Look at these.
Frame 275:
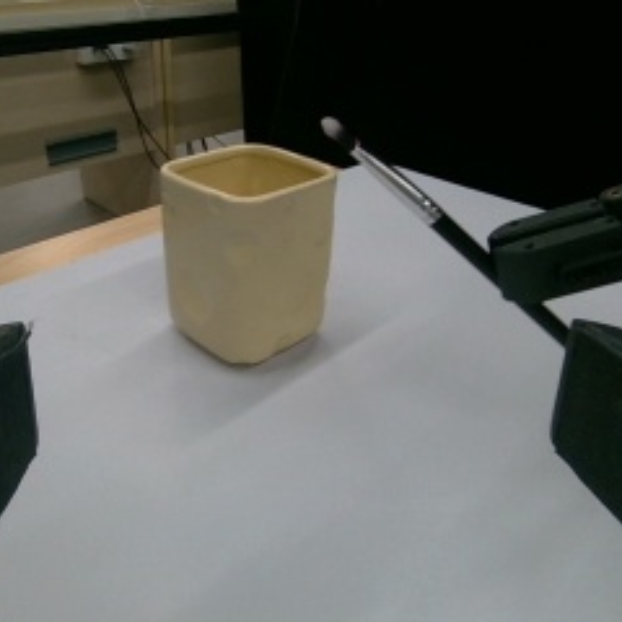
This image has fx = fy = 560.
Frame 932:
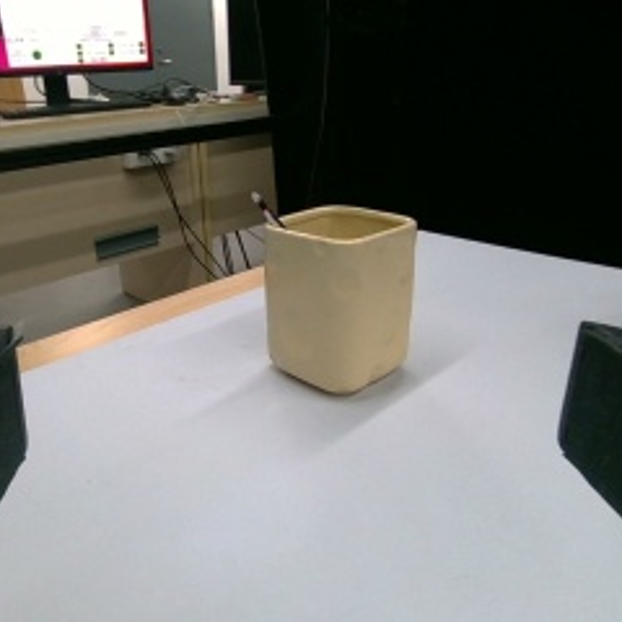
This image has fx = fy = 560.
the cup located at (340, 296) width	9.7 cm
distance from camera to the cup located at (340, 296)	34.2 cm
